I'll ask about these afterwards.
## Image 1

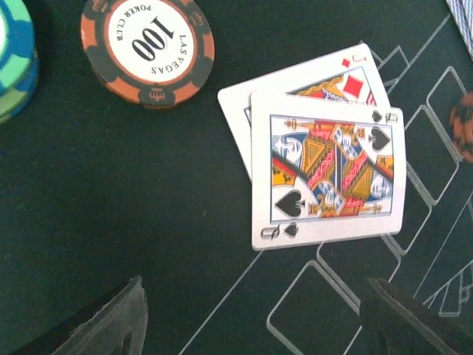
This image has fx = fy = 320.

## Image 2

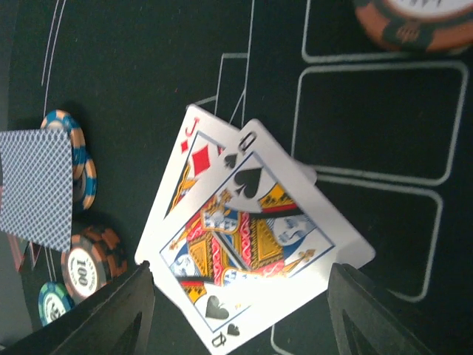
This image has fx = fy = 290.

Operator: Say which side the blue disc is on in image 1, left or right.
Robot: left
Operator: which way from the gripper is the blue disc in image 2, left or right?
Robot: left
